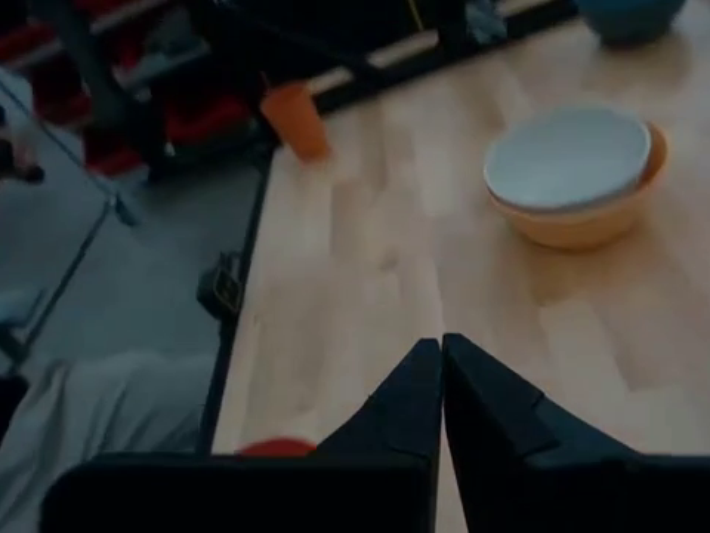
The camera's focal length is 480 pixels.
### Estimate how far from the lens the orange cup at [287, 105] is.
A. 71.6 centimetres
B. 49.7 centimetres
A

### The orange cup at [287, 105] — real length?
A. 22.3 centimetres
B. 71.3 centimetres
C. 12.5 centimetres
D. 39.9 centimetres
C

### Check whether the orange cup at [287, 105] measures more than 9 centimetres from side to side.
A. Yes
B. No
B

### Could you estimate how far the white bowl at [567, 162] is from the camera?
A. 26.4 centimetres
B. 47.6 centimetres
B

